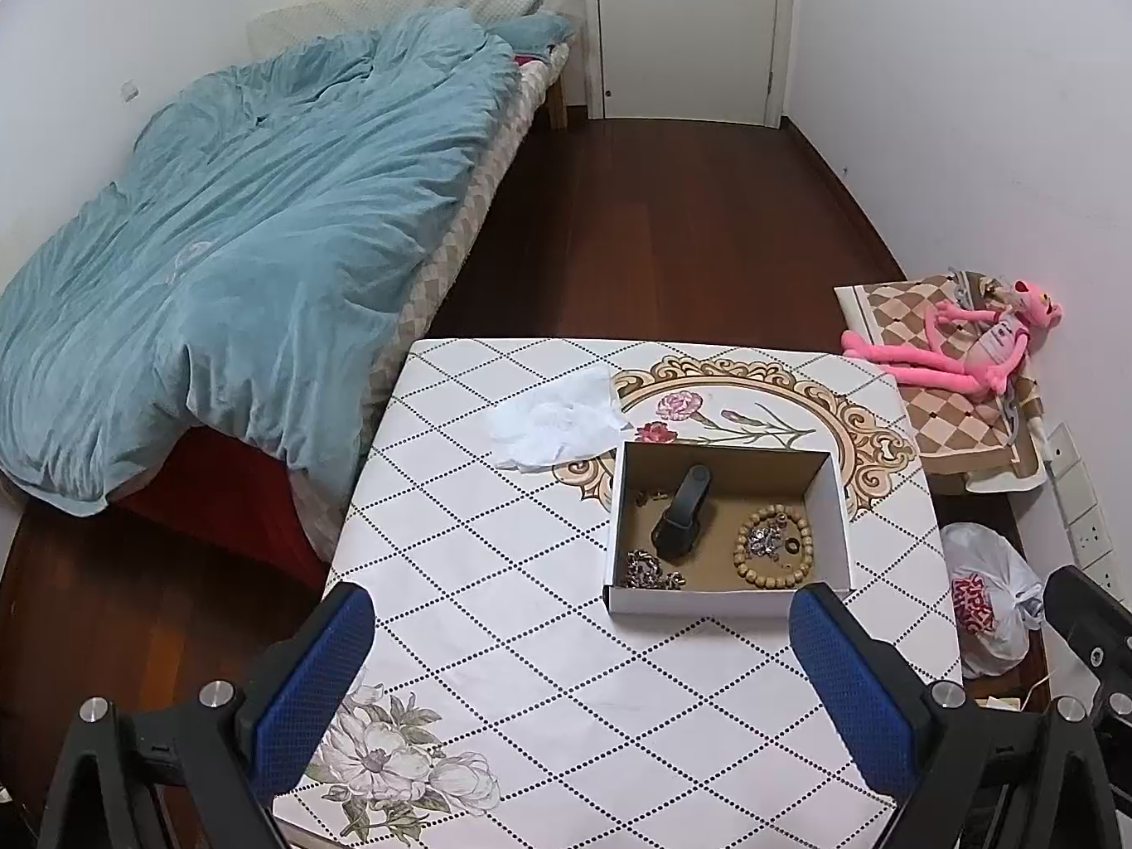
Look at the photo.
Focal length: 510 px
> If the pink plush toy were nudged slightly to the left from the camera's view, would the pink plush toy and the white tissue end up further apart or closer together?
closer together
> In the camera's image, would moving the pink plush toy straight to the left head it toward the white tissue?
yes
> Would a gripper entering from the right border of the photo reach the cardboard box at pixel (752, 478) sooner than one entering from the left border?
yes
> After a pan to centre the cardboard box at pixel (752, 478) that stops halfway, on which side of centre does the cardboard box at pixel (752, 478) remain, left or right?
right
